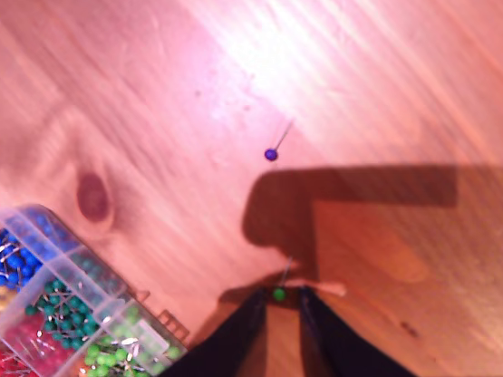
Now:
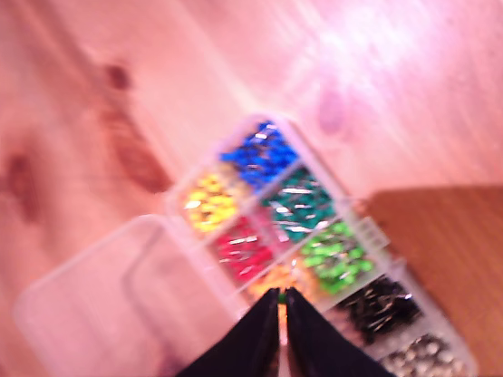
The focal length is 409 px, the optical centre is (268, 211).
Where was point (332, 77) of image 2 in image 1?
[86, 158]
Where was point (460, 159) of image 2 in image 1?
[236, 238]
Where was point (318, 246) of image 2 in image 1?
[101, 354]
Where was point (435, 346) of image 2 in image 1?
out of view
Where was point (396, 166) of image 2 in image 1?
[174, 251]
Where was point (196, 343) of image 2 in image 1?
out of view
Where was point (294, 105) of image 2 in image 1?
[50, 191]
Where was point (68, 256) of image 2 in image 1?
out of view
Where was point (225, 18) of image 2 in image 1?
out of view
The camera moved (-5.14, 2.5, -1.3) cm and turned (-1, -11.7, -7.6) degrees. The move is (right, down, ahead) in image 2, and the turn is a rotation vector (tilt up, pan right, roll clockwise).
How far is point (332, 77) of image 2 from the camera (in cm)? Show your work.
Same point in image 1: (86, 158)
Lens distortion: small
Corrected for the turn = (86, 158) rotated by (1, 11.7, 7.6) degrees = (187, 137)
Disparity in x = 187 - 332 = -145 px
Pixels from centre = 187 - 268 = -81 px
Depth = (focal length * move right - pixels from centre * move ahead) / disparity = (409 * (-5.14) - (-81) * (-1.3)) / (-145) = (-2102.26 - 105.3) / (-145) = -2207.56 / (-145) = 15.2 cm
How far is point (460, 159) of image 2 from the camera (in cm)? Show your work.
Same point in image 1: (236, 238)
Lens distortion: small
Corrected for the turn = (236, 238) rotated by (1, 11.7, 7.6) degrees = (317, 232)
Disparity in x = 317 - 460 = -143 px
Pixels from centre = 317 - 268 = 49 px
Depth = (focal length * move right - pixels from centre * move ahead) / disparity = (409 * (-5.14) - 49 * (-1.3)) / (-143) = (-2102.26 - (-63.7)) / (-143) = -2038.56 / (-143) = 14.3 cm
